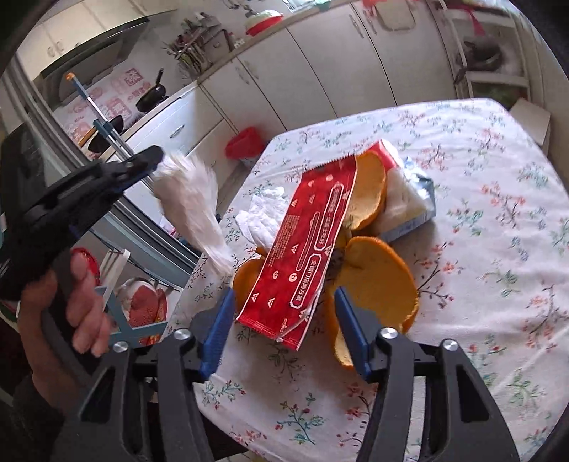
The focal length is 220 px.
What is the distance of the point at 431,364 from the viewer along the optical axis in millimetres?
55

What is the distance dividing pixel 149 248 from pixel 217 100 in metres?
1.226

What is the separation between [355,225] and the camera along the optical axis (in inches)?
5.80

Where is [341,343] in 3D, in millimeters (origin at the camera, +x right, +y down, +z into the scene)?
(37, 70, 128)

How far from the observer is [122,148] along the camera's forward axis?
0.530m

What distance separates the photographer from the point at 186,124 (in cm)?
114.4

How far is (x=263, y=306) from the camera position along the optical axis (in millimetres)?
148

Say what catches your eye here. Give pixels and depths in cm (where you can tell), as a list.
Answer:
- red wrapper [302, 249]: 15.1 cm
- table [498, 213]
- white plastic bag [192, 206]

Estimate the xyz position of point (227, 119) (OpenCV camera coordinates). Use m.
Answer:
(-0.418, -0.862, 1.392)

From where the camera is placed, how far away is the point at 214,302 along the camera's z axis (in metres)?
0.247

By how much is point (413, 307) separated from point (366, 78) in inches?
47.78

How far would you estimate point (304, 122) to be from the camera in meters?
1.260

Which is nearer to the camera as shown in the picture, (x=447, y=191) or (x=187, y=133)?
(x=447, y=191)

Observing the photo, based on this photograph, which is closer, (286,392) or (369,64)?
(286,392)

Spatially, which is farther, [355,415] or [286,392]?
[286,392]

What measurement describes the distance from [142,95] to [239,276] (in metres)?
2.002

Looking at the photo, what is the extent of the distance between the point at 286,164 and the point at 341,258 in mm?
250

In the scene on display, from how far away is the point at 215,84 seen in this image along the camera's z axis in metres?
1.150
